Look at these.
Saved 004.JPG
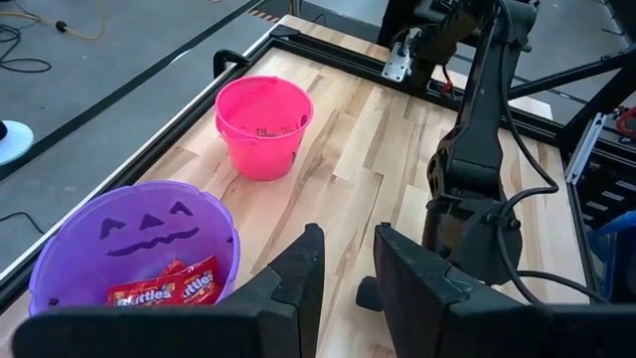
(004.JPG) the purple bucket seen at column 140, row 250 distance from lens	39.6 cm.
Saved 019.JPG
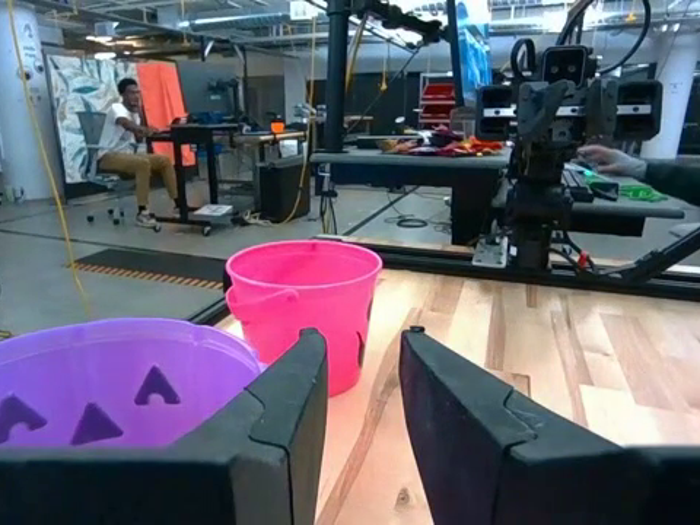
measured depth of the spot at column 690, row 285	68.0 cm.
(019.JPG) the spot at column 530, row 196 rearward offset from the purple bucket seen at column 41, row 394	43.4 cm.
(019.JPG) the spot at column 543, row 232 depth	71.3 cm.
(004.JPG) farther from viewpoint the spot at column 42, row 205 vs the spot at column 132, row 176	The spot at column 42, row 205.
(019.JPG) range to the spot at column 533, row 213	68.8 cm.
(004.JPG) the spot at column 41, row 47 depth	198.5 cm.
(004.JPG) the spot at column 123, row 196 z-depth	33.9 cm.
